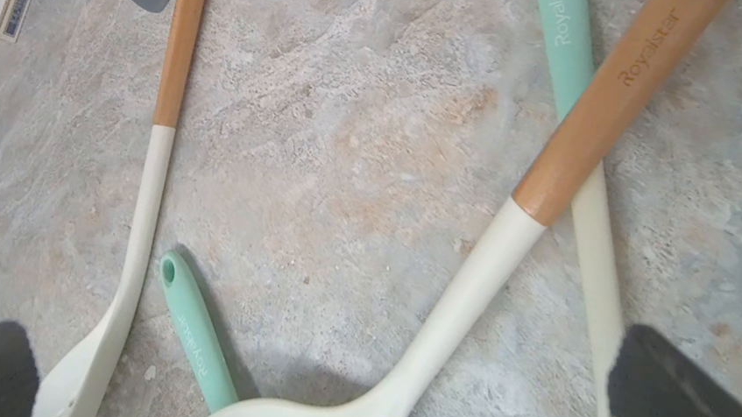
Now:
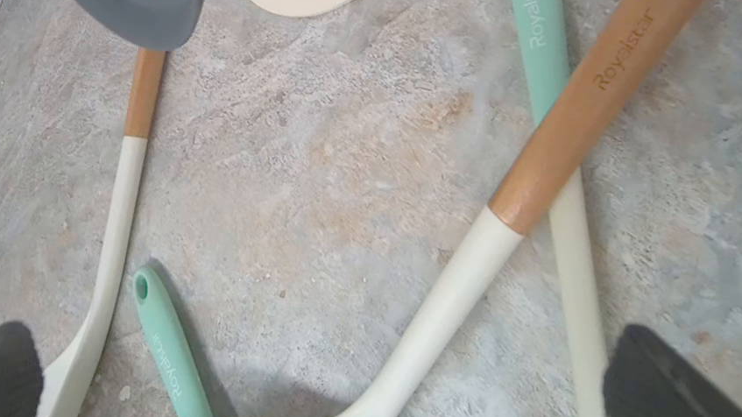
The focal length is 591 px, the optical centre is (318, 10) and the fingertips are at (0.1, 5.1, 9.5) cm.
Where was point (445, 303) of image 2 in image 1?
[467, 292]
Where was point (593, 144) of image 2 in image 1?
[616, 140]
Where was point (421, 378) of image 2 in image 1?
[442, 363]
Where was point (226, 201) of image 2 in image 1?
[252, 190]
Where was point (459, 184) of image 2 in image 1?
[482, 177]
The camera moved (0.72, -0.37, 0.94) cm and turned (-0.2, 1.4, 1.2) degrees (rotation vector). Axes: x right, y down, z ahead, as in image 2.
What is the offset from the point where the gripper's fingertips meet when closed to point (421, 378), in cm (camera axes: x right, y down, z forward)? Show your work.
Same point in image 1: (442, 363)
Lens distortion: small
With the camera's turn undone = (442, 363) rotated by (0.2, -1.4, -1.2) degrees = (434, 356)
Disparity in y = 356 - 378 = -22 px
Pixels from centre = 356 - 10 = 346 px
Depth = (focal length * move down - pixels from centre * move ahead) / disparity = (591 * (-0.37) - 346 * 0.94) / (-22) = (-218.67 - 325.24) / (-22) = -543.91 / (-22) = 24.7 cm
Right of the camera: about 4.4 cm
Down from the camera: about 14.3 cm
From the fingertips = (right, down, depth) - fingertips = (4.4, 14.3, 24.7) - (0.1, 5.1, 9.5) = (4.3, 9.2, 15.2) cm
Between the fingers? no
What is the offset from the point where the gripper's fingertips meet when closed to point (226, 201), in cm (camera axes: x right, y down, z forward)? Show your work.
Same point in image 1: (252, 190)
Lens distortion: small
With the camera's turn undone = (252, 190) rotated by (0.2, -1.4, -1.2) degrees = (241, 190)
Disparity in x = 241 - 226 = 15 px
Pixels from centre = 241 - 318 = -77 px
Depth = (focal length * move right - pixels from centre * move ahead) / disparity = (591 * 0.72 - (-77) * 0.94) / 15 = (425.52 - (-72.38)) / 15 = 497.9 / 15 = 33.2 cm
Right of the camera: about -5.1 cm
Down from the camera: about 10.0 cm
From the fingertips = (right, down, depth) - fingertips = (-5.1, 10.0, 33.2) - (0.1, 5.1, 9.5) = (-5.2, 4.9, 23.7) cm
Between the fingers? no
